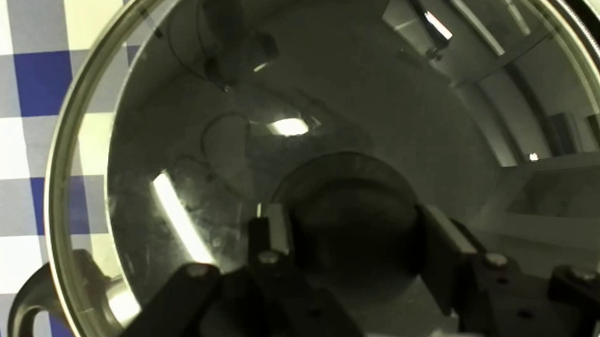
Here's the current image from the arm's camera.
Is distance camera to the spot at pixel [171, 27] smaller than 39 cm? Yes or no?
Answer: yes
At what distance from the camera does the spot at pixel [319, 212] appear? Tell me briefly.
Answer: The spot at pixel [319, 212] lies at roughly 15.2 cm from the camera.
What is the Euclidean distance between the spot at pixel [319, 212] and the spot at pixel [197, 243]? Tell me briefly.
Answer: Straight-line distance, the spot at pixel [319, 212] to the spot at pixel [197, 243]: 7.3 cm.
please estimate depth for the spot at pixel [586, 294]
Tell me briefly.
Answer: The spot at pixel [586, 294] is at a depth of 11.5 cm.
